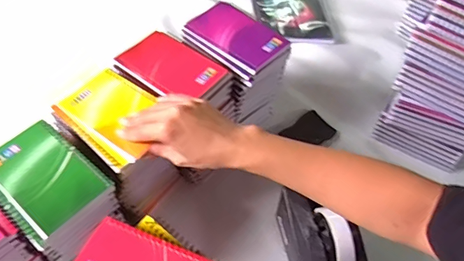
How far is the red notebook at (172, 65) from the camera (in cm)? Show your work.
Edges: (132, 46), (213, 93)
Real span ≈ 12.4 cm
Apparent span = sqrt((213 - 132)^2 + (93 - 46)^2) = 94 px
Focal length ≈ 400 px
Depth = focal length * real span / apparent span = 400 * 12.4 / 94 = 52.8 cm
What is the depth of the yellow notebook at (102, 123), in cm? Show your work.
Edges: (79, 86), (147, 152)
Real span ≈ 11.2 cm
Apparent span = sqrt((147 - 79)^2 + (152 - 86)^2) = 95 px
Depth = focal length * real span / apparent span = 400 * 11.2 / 95 = 47.2 cm
